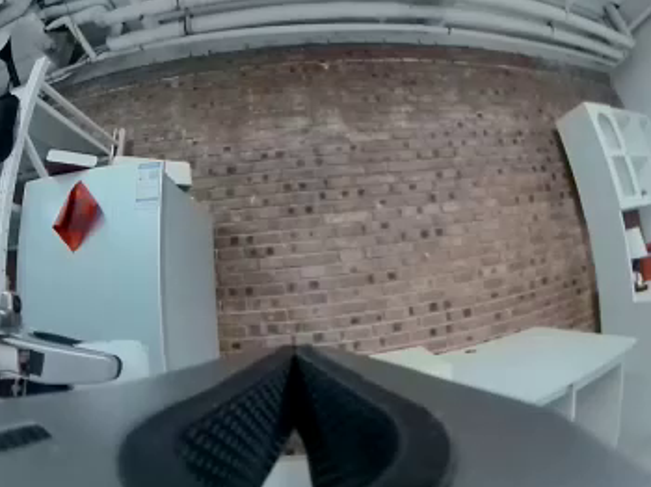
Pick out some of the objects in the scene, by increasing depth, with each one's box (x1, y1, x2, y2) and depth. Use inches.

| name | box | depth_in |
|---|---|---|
| white refrigerator | [17, 162, 219, 374] | 24.7 |
| red paper | [54, 180, 102, 251] | 25.5 |
| white desk | [372, 346, 454, 379] | 37.8 |

